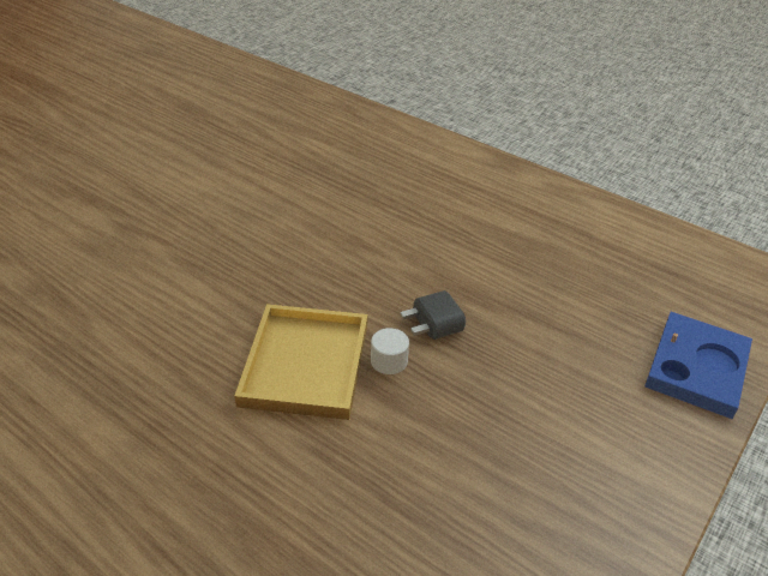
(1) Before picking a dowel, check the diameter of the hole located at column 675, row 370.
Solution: roughly 0.024m
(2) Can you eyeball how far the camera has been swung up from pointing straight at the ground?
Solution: roughly 49 deg
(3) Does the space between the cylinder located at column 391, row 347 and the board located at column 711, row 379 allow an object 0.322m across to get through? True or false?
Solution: false
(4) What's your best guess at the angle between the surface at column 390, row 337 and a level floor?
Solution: roughly 0 deg
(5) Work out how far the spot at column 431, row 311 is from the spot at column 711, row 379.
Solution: roughly 0.238m
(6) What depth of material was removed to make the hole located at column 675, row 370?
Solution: roughly 0.013m
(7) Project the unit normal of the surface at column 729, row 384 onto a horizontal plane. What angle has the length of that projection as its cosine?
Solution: roughly 90 deg
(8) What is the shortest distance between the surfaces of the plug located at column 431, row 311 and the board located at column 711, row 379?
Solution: roughly 0.158m
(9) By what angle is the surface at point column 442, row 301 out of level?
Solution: roughly 0 deg
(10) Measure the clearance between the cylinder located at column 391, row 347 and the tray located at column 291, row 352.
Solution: roughly 0.008m
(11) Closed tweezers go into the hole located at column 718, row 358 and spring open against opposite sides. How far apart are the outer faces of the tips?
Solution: roughly 0.036m
